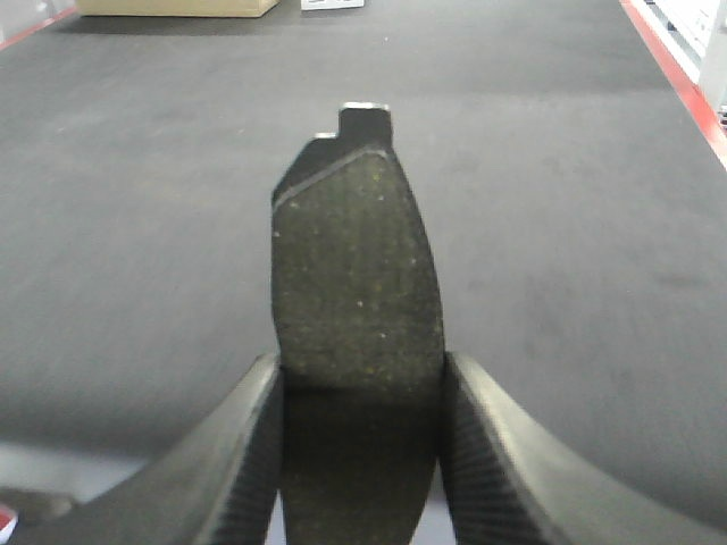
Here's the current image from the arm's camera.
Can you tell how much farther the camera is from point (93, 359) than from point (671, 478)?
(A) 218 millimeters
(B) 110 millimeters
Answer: (B)
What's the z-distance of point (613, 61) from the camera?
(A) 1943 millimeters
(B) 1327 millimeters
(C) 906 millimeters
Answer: (C)
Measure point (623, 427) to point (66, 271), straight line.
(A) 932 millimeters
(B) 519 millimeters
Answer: (B)
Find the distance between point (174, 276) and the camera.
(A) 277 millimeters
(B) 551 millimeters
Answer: (B)
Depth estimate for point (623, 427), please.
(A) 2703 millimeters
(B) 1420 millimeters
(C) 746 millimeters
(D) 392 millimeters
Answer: (D)
